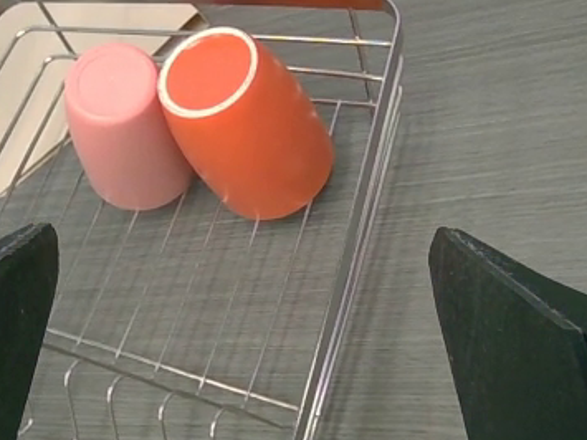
What's the camera depth reading for point [301, 252] (m)? I'd say 0.415 m.
Camera distance of point [124, 207] (m)? 0.432 m.
Depth check: which is nearer the camera, point [184, 215] or point [257, 52]? Point [257, 52] is closer.
Next, the distance between point [257, 52] and point [473, 85]. [m] The distance is about 0.172 m.
How far is point [124, 207] to point [533, 70] (m)? 0.282 m or so.
distance from camera to point [450, 32] (m)? I'd estimate 0.454 m.
